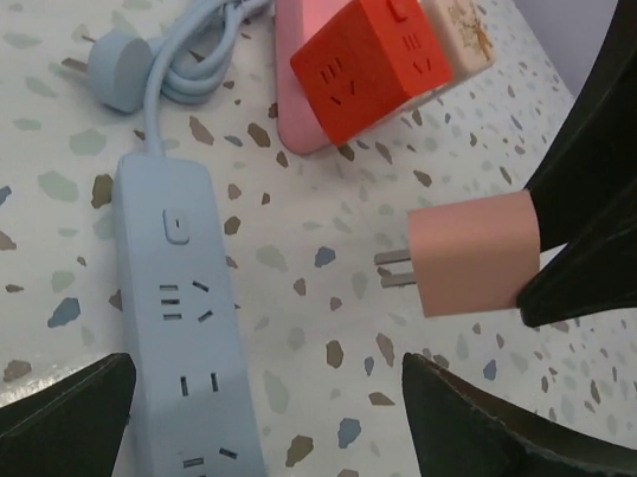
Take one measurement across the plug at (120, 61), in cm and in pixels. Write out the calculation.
True size ≈ 3.6 cm
Endpoints: (93, 93), (141, 39)
Apparent size = √((141 − 93)² + (93 − 39)²) = 72 px
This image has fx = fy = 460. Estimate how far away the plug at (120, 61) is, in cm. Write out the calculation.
Distance = focal length × true size / apparent size = 460 × 3.6 / 72 = 23.0 cm
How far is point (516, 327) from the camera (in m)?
0.356
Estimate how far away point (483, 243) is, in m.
0.153
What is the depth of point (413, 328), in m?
0.297
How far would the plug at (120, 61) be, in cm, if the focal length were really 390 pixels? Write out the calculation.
Distance = focal length × true size / apparent size = 390 × 3.6 / 72 = 19.5 cm
